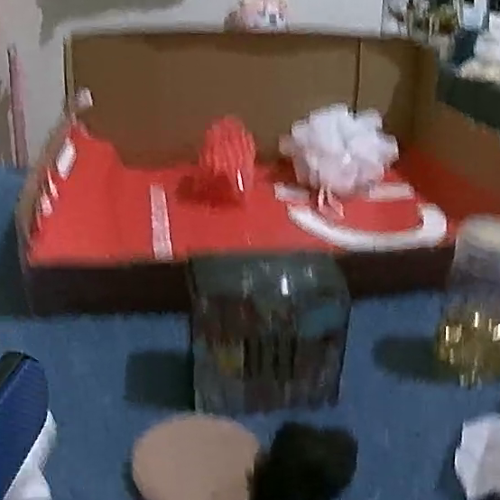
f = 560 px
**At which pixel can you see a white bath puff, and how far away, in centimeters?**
(343, 146), 49.0 centimetres

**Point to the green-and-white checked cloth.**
This image doesn't seem to have a green-and-white checked cloth in it.

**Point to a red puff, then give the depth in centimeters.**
(228, 157), 44.8 centimetres

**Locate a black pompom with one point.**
(305, 469)

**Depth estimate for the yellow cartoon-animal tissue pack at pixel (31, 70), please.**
I can't see the yellow cartoon-animal tissue pack here.

